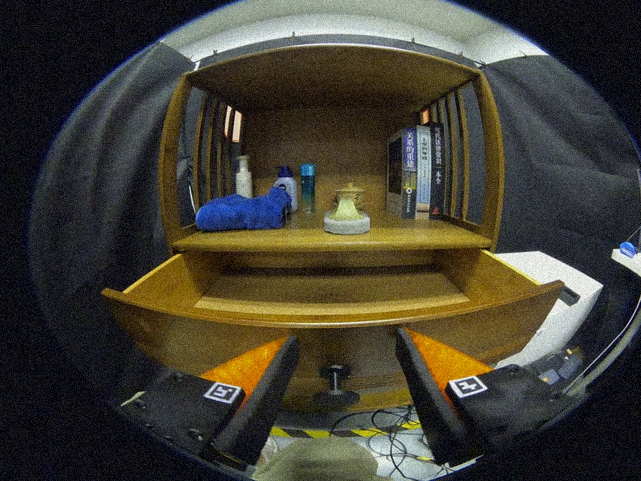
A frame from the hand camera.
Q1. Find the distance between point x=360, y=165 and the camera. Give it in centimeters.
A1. 57.9

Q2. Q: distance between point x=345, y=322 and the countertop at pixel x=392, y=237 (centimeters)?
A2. 20.7

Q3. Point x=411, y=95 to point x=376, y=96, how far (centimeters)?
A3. 9.3

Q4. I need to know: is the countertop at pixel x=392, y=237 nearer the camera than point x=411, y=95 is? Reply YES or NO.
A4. YES

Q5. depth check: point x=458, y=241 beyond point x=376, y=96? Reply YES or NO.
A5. NO

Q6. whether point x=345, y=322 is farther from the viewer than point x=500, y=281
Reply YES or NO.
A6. NO

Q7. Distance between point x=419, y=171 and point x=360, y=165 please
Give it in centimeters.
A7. 20.9

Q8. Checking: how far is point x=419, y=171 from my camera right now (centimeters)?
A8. 41.2

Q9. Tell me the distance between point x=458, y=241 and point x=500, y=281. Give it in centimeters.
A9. 9.7

